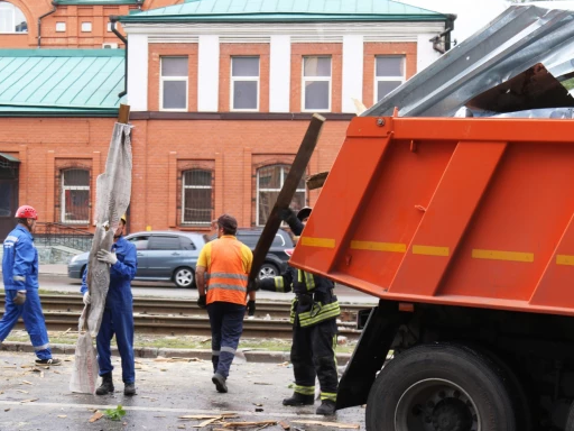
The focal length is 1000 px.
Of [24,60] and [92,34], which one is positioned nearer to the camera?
[24,60]

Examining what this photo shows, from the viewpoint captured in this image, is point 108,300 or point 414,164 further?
point 108,300

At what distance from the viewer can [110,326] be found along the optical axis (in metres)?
9.71

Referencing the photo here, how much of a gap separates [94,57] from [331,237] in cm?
3508

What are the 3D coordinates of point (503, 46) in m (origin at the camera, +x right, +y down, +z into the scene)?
(1.39, -1.08, 6.43)

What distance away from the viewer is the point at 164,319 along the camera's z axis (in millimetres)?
15581

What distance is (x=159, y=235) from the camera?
25.3 meters

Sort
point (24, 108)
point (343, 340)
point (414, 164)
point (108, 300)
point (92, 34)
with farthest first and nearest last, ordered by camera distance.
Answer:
point (92, 34) → point (24, 108) → point (343, 340) → point (108, 300) → point (414, 164)

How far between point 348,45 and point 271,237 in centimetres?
2618

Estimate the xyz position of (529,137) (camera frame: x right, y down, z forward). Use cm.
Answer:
(140, -45, 579)

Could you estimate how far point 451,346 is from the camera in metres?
6.29

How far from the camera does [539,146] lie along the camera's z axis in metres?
5.80

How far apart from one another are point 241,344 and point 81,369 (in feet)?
12.3

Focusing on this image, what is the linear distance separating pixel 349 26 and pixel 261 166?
543 cm

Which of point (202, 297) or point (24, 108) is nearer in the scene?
point (202, 297)

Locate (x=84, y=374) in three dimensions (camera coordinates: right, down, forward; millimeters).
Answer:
(-1901, 1490, 9433)

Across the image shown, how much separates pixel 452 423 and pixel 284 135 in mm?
27491

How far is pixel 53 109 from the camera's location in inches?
1354

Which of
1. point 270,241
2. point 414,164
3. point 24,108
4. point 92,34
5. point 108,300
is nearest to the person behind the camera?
point 414,164

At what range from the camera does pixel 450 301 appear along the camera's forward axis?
6.01 metres

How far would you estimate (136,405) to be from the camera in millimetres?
8957

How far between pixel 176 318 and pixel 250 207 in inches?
707

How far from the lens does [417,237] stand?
6.12 metres
